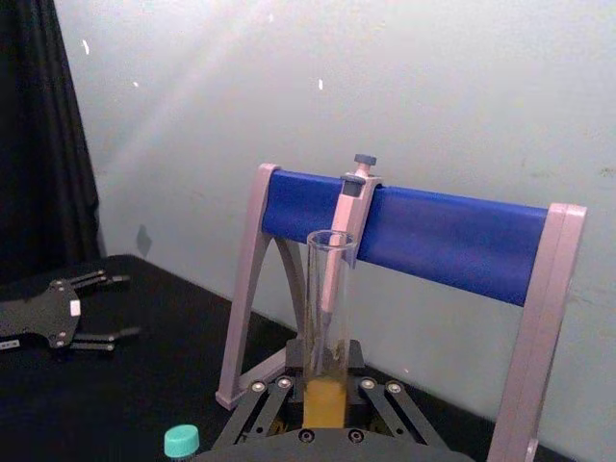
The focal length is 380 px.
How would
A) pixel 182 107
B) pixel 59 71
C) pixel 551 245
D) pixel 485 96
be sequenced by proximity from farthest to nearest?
pixel 59 71, pixel 182 107, pixel 485 96, pixel 551 245

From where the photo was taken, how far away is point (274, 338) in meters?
0.576

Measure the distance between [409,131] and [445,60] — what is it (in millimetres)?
76

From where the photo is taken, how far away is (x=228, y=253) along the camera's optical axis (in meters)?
0.667

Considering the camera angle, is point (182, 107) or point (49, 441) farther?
point (182, 107)

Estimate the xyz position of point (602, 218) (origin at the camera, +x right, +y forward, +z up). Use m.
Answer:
(0.254, 0.321, 0.011)

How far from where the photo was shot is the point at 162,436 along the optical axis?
15.57 inches

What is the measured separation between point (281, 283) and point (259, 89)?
0.290 metres

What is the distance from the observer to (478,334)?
41.5 centimetres

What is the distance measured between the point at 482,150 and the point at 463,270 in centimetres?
15.0

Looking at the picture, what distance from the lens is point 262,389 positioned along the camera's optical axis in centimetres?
13.2

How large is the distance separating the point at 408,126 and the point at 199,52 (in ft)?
1.229

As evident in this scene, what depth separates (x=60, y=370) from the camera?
49.1 centimetres

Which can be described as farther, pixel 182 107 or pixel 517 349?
pixel 182 107

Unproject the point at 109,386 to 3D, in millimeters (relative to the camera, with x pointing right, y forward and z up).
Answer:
(-243, 465, -192)

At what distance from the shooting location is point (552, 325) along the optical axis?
242 millimetres

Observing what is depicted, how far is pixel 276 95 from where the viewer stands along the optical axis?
1.694 feet

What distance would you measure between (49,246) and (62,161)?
239 millimetres

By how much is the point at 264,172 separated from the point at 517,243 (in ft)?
0.830

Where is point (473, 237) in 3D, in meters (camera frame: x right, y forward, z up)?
(0.123, 0.277, -0.004)

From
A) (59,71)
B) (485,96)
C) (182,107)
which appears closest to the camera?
(485,96)

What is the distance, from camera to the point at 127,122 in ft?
2.550
